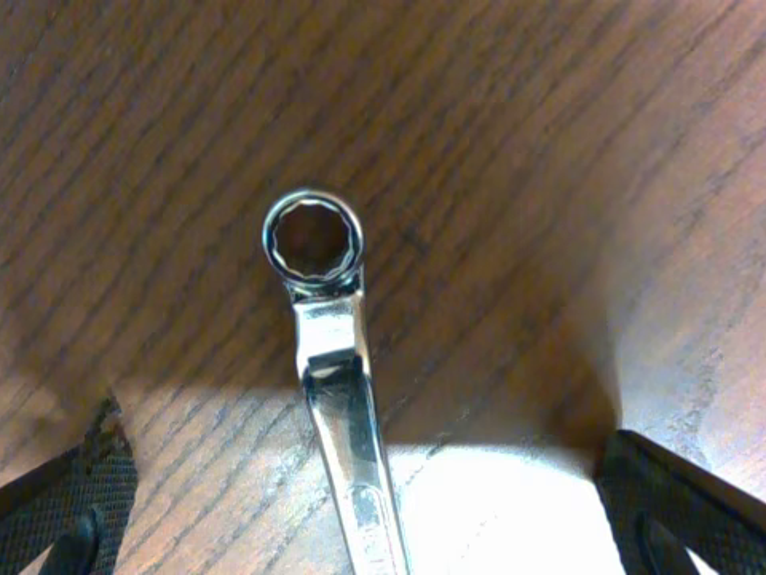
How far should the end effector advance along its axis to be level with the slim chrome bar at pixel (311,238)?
Roughly 0.009 metres
